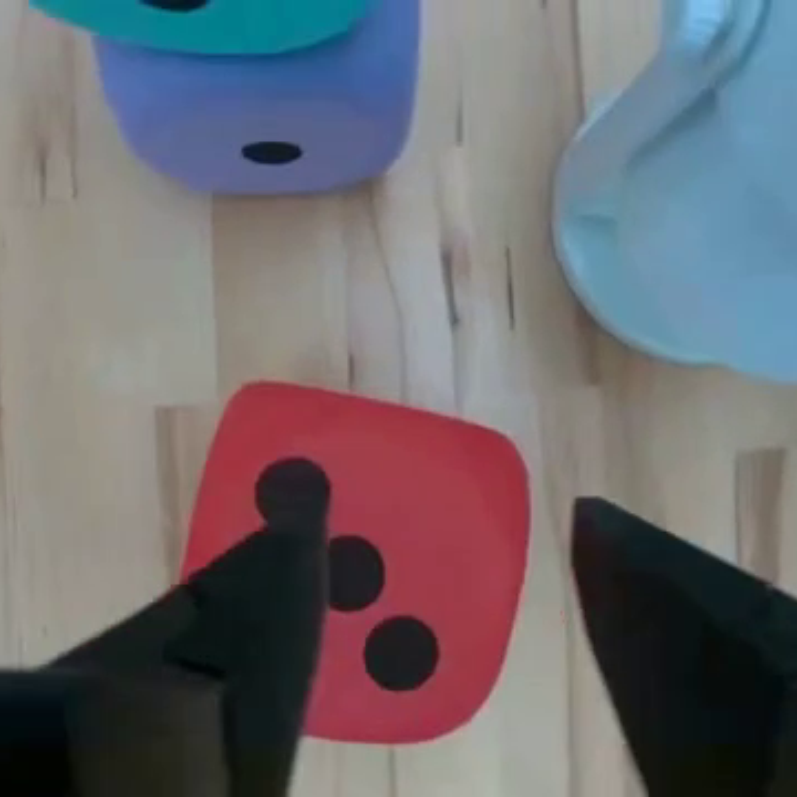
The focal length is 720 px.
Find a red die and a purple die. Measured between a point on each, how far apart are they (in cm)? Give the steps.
Red die: at (395, 532), depth ≈ 16.3 cm
Purple die: at (264, 100), depth ≈ 17.6 cm
Offset in the image plane ≈ 10.8 cm
Depth offset = 17.6 - 16.3 = 1.3 cm
Total distance = sqrt(offset in the image plane^2 + depth offset^2) = sqrt(10.8^2 + 1.3^2) = 10.9 cm
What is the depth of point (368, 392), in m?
0.246
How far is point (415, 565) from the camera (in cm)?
16.3
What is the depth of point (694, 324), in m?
0.189
